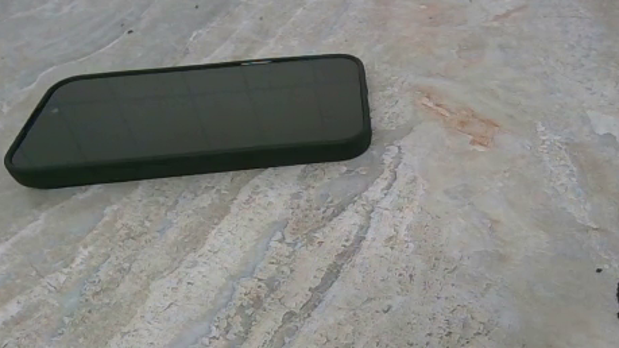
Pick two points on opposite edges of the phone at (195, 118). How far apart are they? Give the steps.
Physical span ≈ 14.9 cm
Endpoints: (18, 136), (367, 102)
Span in pixels = sqrt((367 - 18)^2 + (136 - 102)^2) = 351 px
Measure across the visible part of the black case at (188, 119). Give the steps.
Physical span ≈ 15.0 cm
Endpoints: (16, 136), (367, 102)
Span in pixels = sqrt((367 - 16)^2 + (136 - 102)^2) = 353 px
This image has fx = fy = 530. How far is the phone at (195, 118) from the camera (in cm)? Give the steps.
Distance from the camera = focal length * physical span / span in pixels = 530 * 14.9 / 351 = 22.5 cm
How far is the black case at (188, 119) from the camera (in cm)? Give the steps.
Distance from the camera = focal length * physical span / span in pixels = 530 * 15.0 / 353 = 22.5 cm
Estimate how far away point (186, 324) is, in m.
0.165
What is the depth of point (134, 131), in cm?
22.3
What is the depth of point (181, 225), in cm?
19.6
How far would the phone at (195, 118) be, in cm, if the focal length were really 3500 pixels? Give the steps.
Distance from the camera = focal length * physical span / span in pixels = 3500 * 14.9 / 351 = 148.6 cm
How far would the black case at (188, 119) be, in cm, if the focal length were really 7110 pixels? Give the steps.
Distance from the camera = focal length * physical span / span in pixels = 7110 * 15.0 / 353 = 302.1 cm
